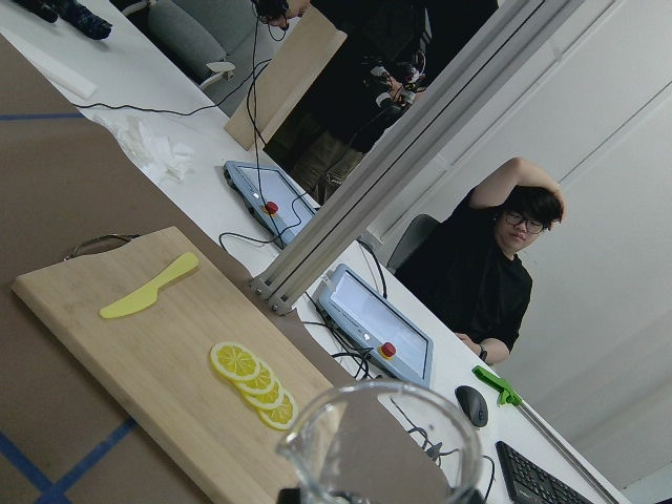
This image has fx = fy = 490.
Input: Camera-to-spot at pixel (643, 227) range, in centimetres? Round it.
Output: 229 centimeters
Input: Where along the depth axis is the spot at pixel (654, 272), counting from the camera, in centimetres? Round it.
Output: 233 centimeters
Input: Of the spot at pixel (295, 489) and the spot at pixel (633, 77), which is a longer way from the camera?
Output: the spot at pixel (633, 77)
